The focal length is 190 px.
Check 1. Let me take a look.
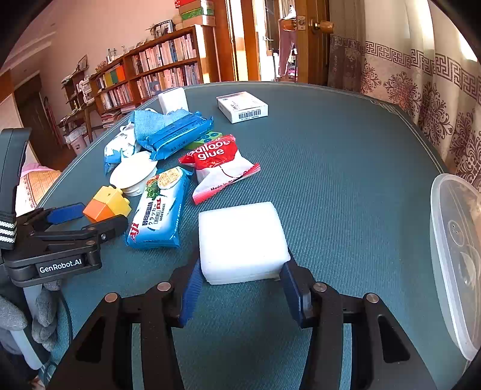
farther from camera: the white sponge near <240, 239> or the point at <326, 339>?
white sponge near <240, 239>
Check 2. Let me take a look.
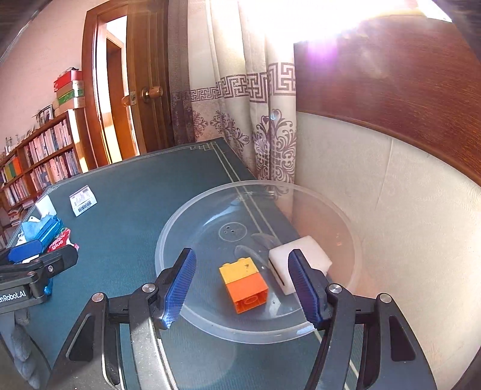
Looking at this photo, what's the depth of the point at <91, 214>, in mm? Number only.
294
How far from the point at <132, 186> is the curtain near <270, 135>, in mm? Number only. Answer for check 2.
321
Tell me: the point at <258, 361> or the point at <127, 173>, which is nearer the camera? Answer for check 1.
point at <258, 361>
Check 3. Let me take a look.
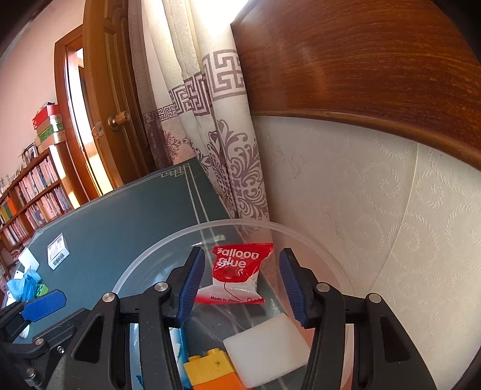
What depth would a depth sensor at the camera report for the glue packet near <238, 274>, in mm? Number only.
157
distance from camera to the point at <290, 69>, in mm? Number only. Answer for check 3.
94
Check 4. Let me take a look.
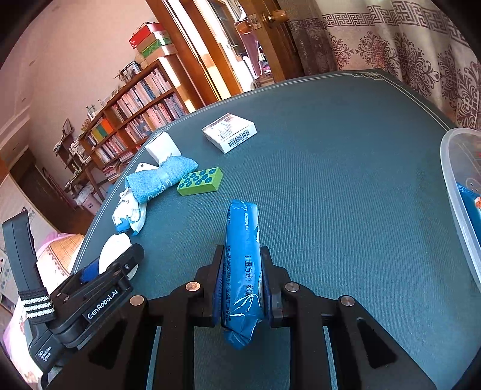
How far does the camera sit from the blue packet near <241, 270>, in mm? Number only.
90
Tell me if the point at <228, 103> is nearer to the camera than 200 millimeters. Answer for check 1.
no
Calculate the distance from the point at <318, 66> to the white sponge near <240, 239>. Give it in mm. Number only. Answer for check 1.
779
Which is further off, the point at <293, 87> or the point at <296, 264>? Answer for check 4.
point at <293, 87>
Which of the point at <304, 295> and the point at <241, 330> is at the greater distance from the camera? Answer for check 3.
point at <241, 330>
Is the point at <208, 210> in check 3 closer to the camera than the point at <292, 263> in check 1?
no
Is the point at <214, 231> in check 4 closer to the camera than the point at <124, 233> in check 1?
no
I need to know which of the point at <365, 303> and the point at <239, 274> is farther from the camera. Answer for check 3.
point at <239, 274>
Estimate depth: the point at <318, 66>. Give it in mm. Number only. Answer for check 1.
538
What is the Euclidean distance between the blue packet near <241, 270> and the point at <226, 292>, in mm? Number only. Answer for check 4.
14
